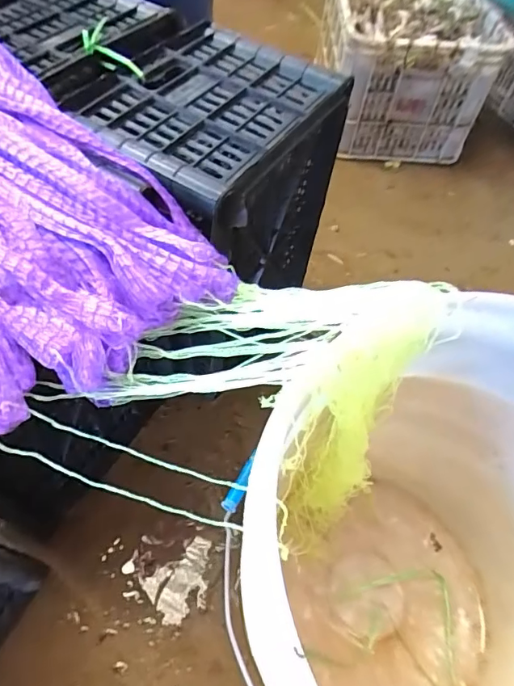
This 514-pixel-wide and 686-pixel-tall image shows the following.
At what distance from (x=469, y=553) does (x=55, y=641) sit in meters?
0.516

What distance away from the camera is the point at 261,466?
0.956 ft

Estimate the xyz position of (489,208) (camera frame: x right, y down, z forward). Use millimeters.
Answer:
(525, -307, 1060)

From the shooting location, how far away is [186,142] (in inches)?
18.06

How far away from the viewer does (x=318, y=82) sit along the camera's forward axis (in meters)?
0.540

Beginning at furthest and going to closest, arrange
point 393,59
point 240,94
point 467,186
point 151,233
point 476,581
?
point 467,186 → point 393,59 → point 476,581 → point 240,94 → point 151,233

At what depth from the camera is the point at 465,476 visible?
1.702 ft

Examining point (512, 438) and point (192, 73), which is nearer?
point (512, 438)

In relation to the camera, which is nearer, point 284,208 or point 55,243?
point 55,243

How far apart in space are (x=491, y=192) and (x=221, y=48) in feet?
2.596

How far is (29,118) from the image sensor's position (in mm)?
421

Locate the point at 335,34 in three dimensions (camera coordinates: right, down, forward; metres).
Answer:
(0.185, -0.726, 1.066)

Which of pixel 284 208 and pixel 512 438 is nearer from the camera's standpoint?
pixel 512 438

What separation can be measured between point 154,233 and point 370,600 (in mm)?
460

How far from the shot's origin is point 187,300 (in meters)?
0.358

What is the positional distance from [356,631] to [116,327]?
44.0cm

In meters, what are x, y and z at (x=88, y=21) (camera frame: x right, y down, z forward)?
(-0.220, -0.420, 0.582)

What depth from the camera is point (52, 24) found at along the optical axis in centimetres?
58.3

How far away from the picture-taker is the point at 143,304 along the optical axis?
1.119 feet

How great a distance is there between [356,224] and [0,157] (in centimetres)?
80.3

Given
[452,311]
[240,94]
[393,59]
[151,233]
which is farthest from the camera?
[393,59]

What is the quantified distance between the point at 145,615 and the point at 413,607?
330 mm

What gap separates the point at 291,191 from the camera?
63.0 centimetres
